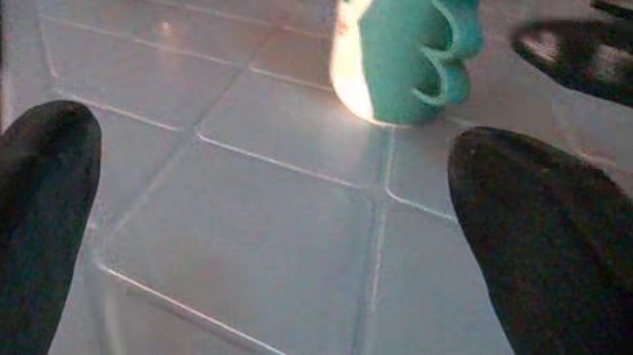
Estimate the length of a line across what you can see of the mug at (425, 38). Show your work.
Actual size ≈ 8.4 cm
Edge pixels: (334, 28), (480, 45)
Size in the image = √((480 − 334)² + (45 − 28)²) = 147 px
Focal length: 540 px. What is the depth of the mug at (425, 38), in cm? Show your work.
Distance = focal length × actual size / size in the image = 540 × 8.4 / 147 = 30.9 cm
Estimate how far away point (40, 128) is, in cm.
8.6
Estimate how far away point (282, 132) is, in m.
0.318
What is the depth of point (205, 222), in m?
0.239
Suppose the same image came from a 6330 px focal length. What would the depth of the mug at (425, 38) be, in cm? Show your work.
Distance = focal length × actual size / size in the image = 6330 × 8.4 / 147 = 361.7 cm
